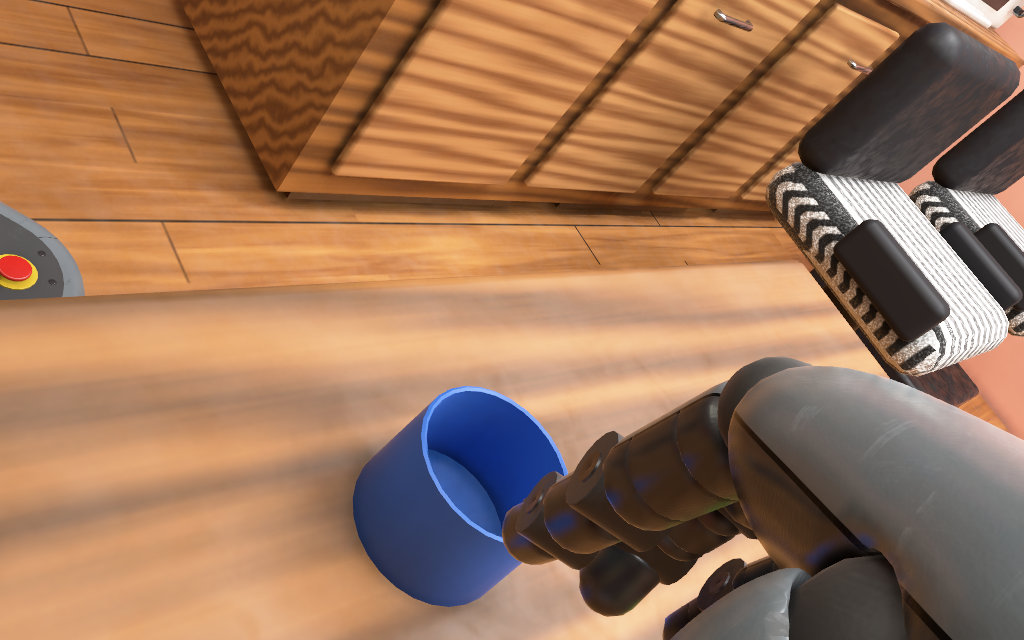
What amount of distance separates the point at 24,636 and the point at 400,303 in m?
0.249

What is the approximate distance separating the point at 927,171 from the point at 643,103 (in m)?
1.958

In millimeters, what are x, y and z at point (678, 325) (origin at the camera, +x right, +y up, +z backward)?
(123, -4, -652)

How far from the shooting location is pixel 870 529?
86 mm

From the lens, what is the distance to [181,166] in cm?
155.8

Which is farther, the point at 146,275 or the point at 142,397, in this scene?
the point at 146,275

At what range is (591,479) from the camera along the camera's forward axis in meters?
0.169

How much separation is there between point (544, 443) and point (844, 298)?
145.8 cm

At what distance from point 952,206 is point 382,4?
67.47 inches

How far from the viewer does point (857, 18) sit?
209.4cm

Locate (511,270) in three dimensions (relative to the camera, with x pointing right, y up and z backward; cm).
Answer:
(-0.1, 11.1, -197.1)

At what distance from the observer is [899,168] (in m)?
1.951

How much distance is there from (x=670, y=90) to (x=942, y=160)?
922mm

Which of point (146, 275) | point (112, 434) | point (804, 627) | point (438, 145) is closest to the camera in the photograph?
point (804, 627)

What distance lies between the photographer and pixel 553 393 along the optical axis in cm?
51.4

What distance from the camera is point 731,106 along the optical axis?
2214 mm

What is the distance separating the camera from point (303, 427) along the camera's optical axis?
15.45 inches

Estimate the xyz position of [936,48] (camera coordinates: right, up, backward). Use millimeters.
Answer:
(757, 484, -1573)

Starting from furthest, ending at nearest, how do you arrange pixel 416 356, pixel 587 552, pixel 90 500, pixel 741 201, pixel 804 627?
pixel 741 201, pixel 416 356, pixel 90 500, pixel 587 552, pixel 804 627

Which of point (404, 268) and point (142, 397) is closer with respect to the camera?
point (142, 397)

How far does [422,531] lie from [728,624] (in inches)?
10.93

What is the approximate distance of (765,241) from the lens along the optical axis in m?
2.982

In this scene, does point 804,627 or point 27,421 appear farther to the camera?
point 27,421
